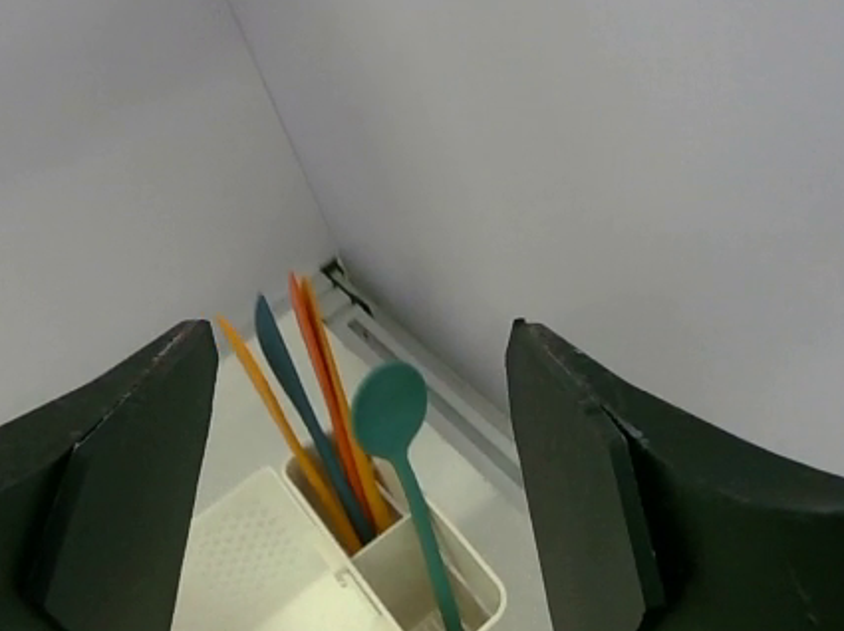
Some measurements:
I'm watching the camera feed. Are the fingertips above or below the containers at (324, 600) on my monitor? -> above
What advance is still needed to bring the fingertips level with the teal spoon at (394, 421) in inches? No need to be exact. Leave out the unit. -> 3
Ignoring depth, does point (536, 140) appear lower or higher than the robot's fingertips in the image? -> higher
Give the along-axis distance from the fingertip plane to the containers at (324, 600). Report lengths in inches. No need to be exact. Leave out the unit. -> 2
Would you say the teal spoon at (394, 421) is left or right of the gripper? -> right
